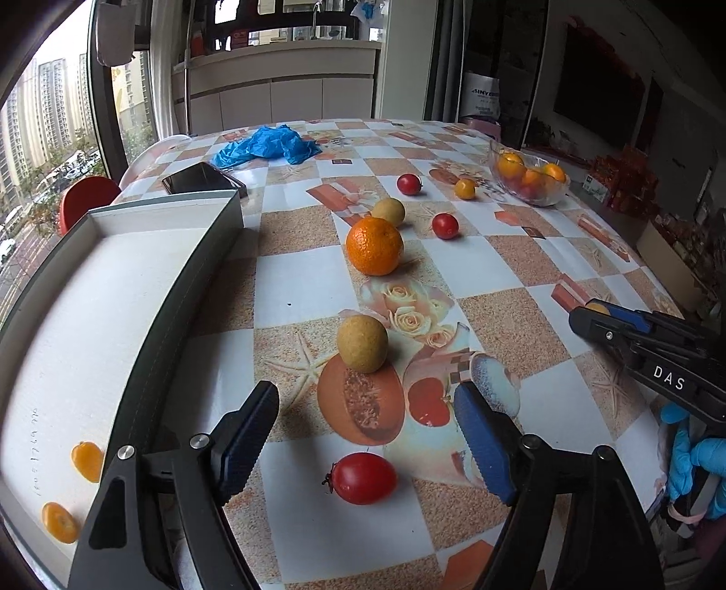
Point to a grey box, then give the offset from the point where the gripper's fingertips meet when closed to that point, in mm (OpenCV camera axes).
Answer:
[182,282], offset (-101, -50, -1)

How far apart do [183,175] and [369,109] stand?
4.773 ft

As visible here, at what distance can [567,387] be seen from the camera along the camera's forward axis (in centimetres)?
13.5

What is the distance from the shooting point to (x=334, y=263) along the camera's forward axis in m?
0.191

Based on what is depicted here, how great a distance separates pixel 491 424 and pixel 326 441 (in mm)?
71

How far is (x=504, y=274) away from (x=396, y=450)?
0.156m

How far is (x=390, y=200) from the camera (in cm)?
21.3

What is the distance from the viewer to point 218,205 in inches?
7.52

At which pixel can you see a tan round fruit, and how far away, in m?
(363, 343), 0.126 m

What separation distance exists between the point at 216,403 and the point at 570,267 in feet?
0.999

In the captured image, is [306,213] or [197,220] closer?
[197,220]

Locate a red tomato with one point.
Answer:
[360, 477]

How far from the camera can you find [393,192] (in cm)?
27.3

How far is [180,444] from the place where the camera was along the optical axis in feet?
0.334

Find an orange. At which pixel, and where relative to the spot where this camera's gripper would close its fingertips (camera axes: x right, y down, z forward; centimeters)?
[375,246], offset (0.5, -7.3, 3.4)

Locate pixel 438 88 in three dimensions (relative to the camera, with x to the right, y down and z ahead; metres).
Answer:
(0.406, -1.255, 1.179)

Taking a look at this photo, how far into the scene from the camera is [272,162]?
12.88 inches

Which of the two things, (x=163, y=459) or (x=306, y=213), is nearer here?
(x=163, y=459)

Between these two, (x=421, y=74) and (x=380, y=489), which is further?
(x=421, y=74)

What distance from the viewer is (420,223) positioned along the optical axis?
0.236m

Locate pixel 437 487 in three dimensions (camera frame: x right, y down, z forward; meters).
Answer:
(0.031, 0.077, 0.102)
